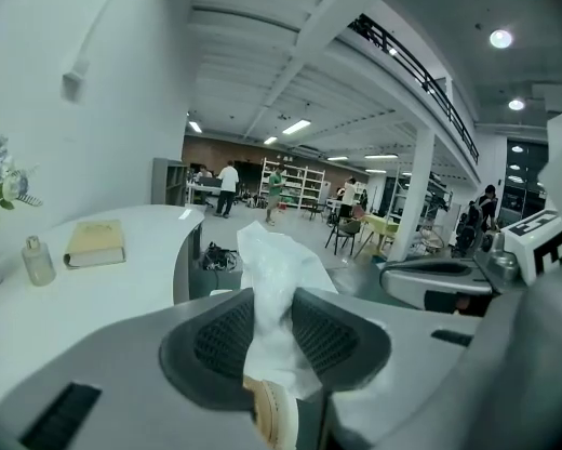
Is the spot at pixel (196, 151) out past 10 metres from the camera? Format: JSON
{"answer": false}
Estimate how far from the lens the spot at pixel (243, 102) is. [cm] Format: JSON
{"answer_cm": 284.7}
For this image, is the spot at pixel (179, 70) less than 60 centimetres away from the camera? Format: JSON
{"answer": false}
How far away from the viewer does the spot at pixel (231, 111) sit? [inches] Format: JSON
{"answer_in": 136.4}
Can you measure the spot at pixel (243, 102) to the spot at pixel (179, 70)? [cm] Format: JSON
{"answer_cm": 211.7}
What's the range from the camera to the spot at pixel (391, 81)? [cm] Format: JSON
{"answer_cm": 141.0}
